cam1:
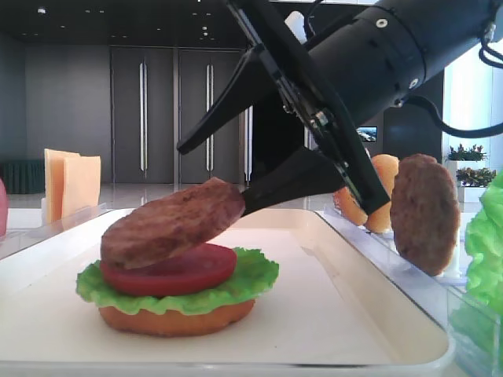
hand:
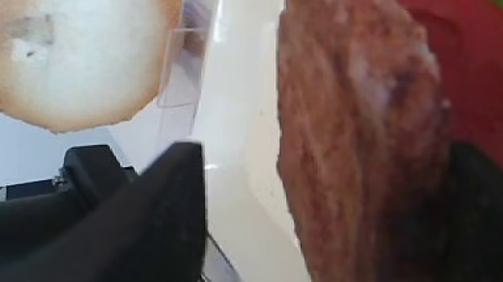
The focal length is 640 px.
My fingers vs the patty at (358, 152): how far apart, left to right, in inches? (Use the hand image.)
0.3 inches right

